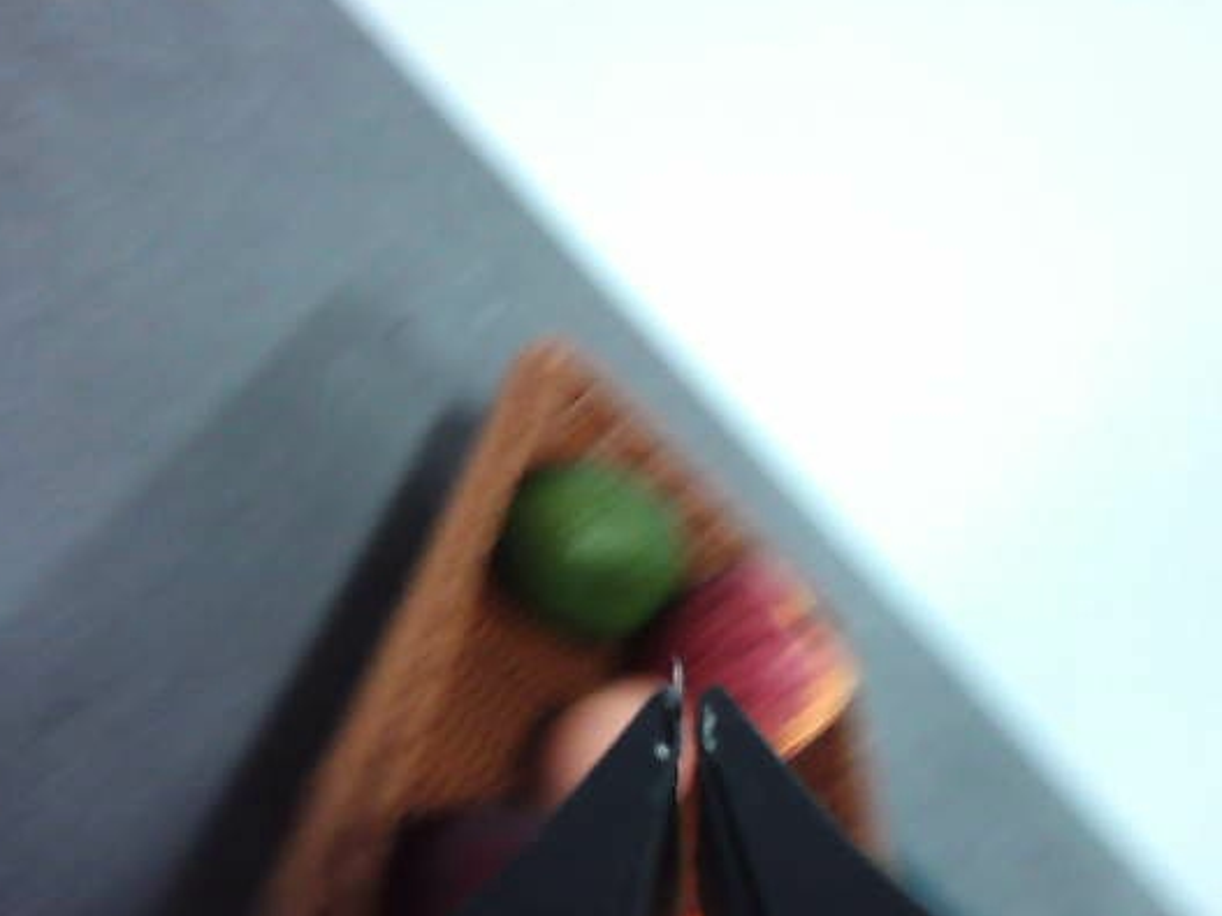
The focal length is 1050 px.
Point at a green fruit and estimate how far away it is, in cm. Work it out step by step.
Position in the image: (592, 541)
Edges: (561, 625), (626, 474)
Apparent size = sqrt((626 - 561)^2 + (625 - 474)^2) = 164 px
Actual size ≈ 5.7 cm
Depth = focal length * actual size / apparent size = 1050 * 5.7 / 164 = 36.5 cm
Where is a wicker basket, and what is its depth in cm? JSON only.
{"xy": [499, 673], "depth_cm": 34.3}
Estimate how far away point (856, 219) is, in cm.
71.6
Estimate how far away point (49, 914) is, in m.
0.200
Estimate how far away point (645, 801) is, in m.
0.097
